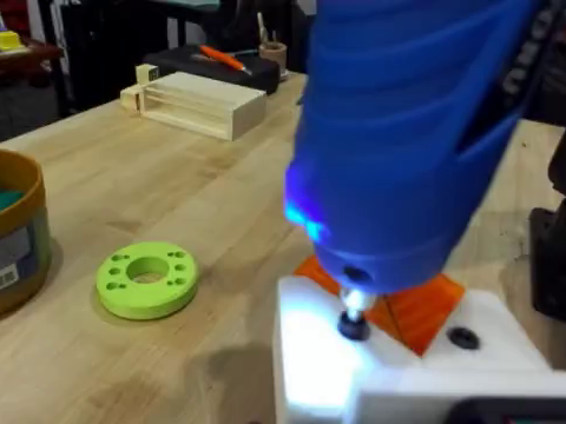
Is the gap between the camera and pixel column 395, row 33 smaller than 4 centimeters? no
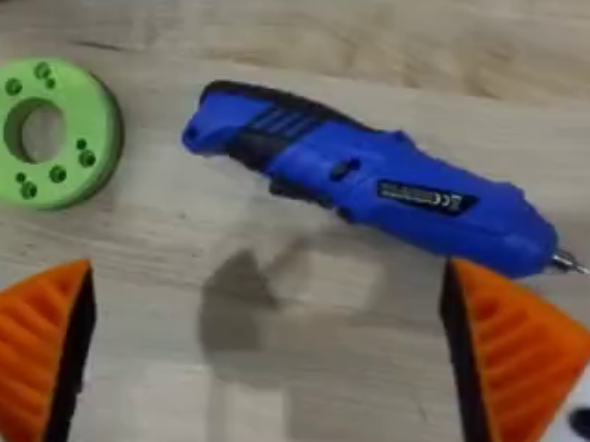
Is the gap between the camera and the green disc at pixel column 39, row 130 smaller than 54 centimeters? yes
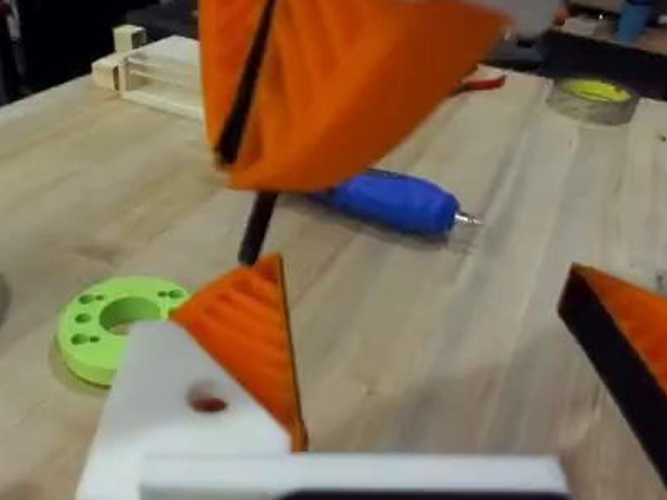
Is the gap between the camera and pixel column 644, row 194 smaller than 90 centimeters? yes
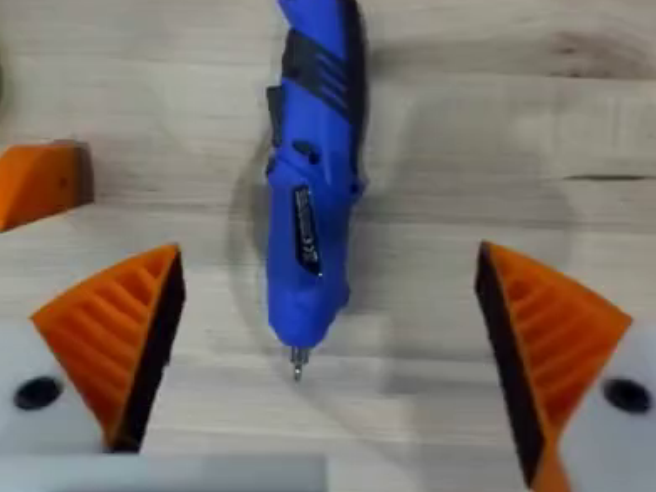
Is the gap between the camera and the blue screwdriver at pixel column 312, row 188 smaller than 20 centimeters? no
